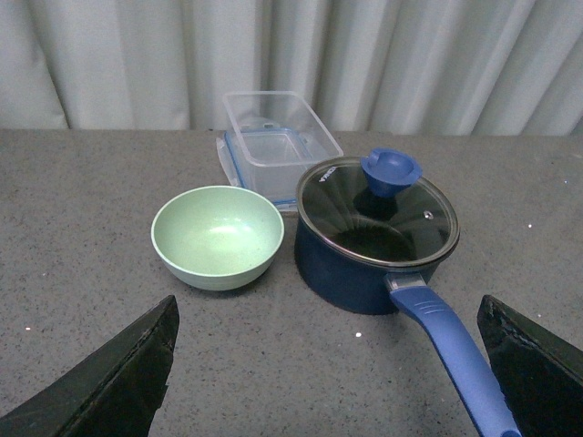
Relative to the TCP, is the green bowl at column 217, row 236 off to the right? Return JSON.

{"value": false}

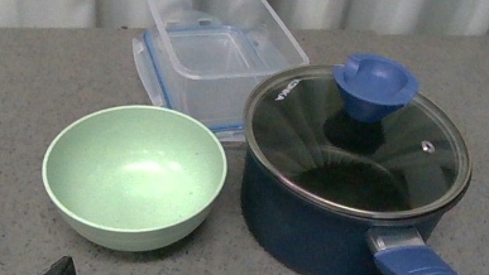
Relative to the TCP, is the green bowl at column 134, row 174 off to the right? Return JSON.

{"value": false}

